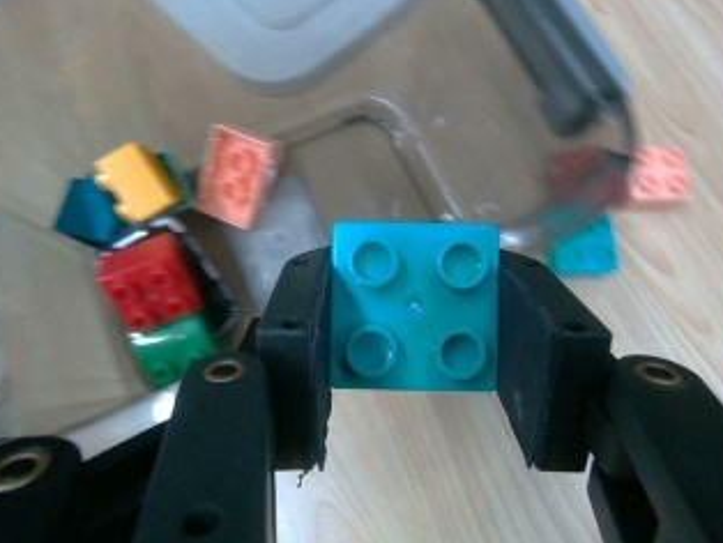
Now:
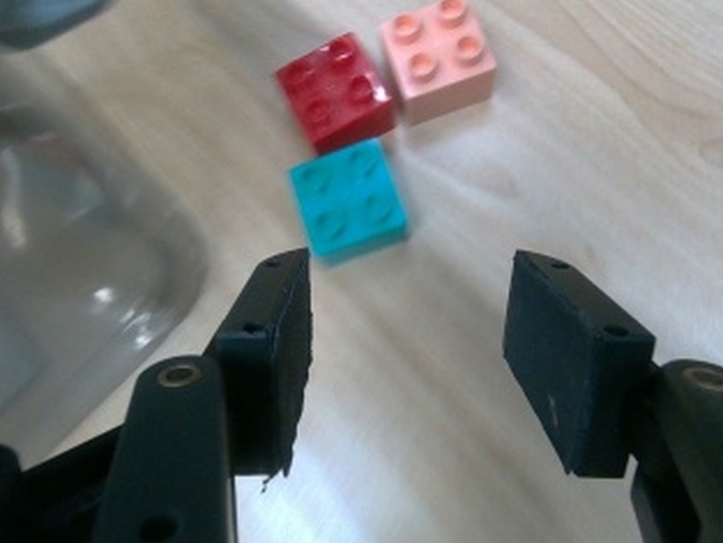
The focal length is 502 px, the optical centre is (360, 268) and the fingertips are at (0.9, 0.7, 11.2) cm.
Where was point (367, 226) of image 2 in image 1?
[597, 262]
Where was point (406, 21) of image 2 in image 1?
[647, 153]
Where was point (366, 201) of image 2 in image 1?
[600, 248]
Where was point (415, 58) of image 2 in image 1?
[647, 176]
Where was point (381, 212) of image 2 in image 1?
[604, 257]
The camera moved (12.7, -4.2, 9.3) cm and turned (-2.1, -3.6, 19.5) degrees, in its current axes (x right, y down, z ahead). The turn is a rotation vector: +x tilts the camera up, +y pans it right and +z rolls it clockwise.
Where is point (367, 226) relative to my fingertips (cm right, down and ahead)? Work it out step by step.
In image 1: (597, 262)
Lens distortion: small
With the camera's turn undone = (597, 262) rotated by (2.1, 3.6, -19.5) degrees = (618, 156)
Parallax in x = 618 - 367 = 251 px
Pixels from centre = 618 - 360 = 258 px
Depth = (focal length * move right - pixels from centre * move ahead) / parallax = (502 * 12.7 - 258 * 9.3) / 251 = (6375.4 - 2399.4) / 251 = 3976 / 251 = 15.8 cm
Right of the camera = (x - centre x) * depth / focal length = (367 - 360) * 15.8 / 502 = 0.2 cm
Down from the camera = (y - centre y) * depth / focal length = (226 - 268) * 15.8 / 502 = -1.3 cm
Offset = (right, down, depth) - fingertips = (0.2, -1.3, 15.8) - (0.9, 0.7, 11.2) = (-0.7, -2.0, 4.6) cm
Between the fingers? no
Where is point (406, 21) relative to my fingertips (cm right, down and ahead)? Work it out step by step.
In image 1: (647, 153)
Lens distortion: small
With the camera's turn undone = (647, 153) rotated by (2.1, 3.6, -19.5) degrees = (632, 30)
Parallax in x = 632 - 406 = 226 px
Pixels from centre = 632 - 360 = 272 px
Depth = (focal length * move right - pixels from centre * move ahead) / parallax = (502 * 12.7 - 272 * 9.3) / 226 = (6375.4 - 2529.6) / 226 = 3845.8 / 226 = 17.0 cm
Right of the camera = (x - centre x) * depth / focal length = (406 - 360) * 17.0 / 502 = 1.6 cm
Down from the camera = (y - centre y) * depth / focal length = (21 - 268) * 17.0 / 502 = -8.4 cm
Offset = (right, down, depth) - fingertips = (1.6, -8.4, 17.0) - (0.9, 0.7, 11.2) = (0.7, -9.1, 5.8) cm
Between the fingers? no
